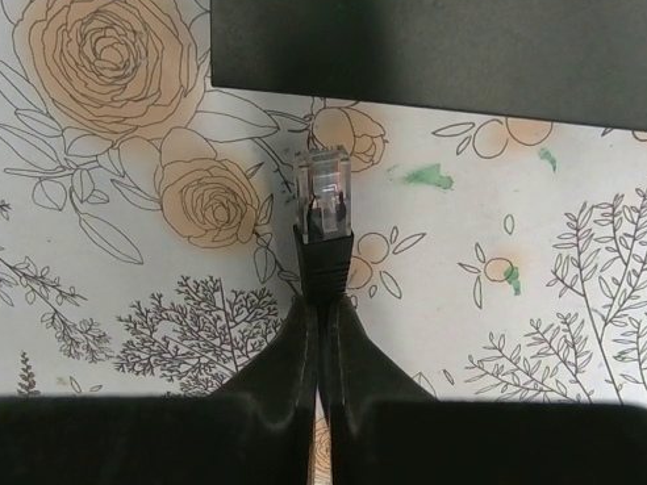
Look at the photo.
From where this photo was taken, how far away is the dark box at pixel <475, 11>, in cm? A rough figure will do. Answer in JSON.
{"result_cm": 9}
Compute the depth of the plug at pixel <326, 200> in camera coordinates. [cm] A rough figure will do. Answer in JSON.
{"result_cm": 11}
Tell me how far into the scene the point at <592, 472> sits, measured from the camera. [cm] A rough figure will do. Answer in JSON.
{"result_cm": 3}
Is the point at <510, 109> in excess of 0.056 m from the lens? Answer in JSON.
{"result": true}
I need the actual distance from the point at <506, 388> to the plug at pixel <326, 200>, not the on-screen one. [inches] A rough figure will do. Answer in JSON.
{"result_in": 4}
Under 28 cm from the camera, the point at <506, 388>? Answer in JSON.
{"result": true}
